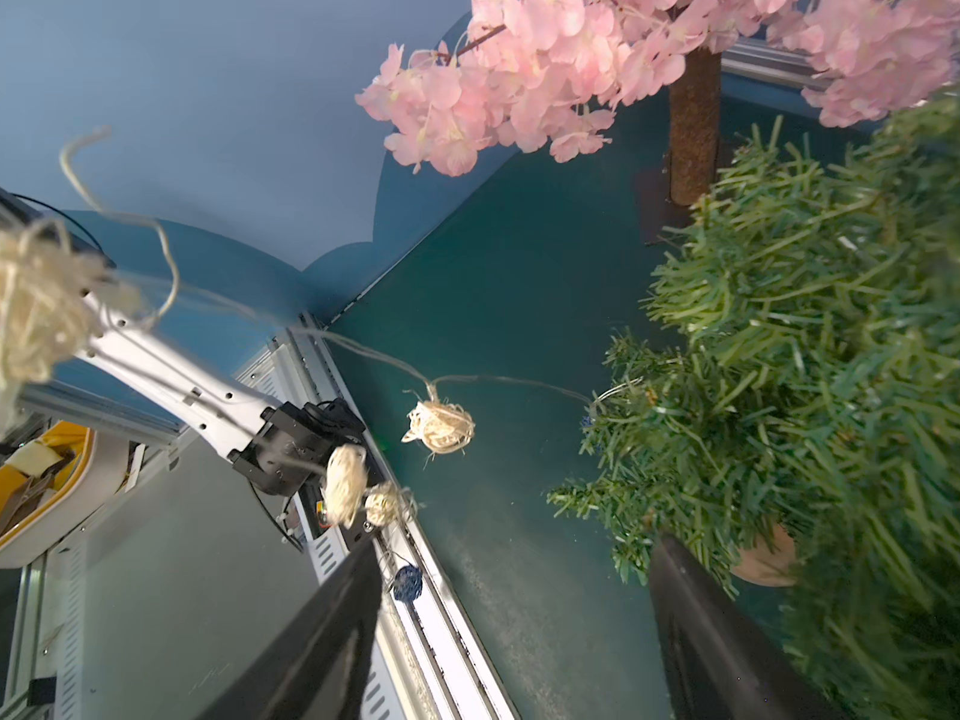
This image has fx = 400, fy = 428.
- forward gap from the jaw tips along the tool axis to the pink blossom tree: 22.6 cm
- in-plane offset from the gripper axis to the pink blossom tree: 2.5 cm to the right and 11.7 cm up
